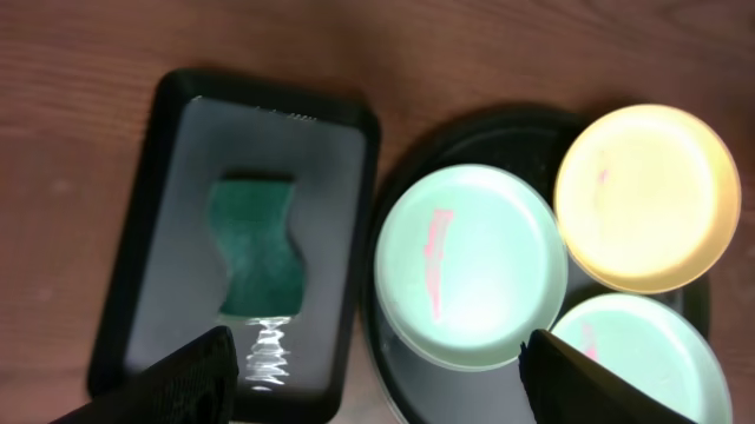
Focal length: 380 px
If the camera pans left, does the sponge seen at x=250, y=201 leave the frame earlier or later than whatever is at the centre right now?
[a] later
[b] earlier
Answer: [a]
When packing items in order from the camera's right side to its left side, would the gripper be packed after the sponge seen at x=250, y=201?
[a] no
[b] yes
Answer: [a]
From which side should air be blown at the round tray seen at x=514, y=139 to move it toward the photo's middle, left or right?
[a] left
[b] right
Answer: [b]
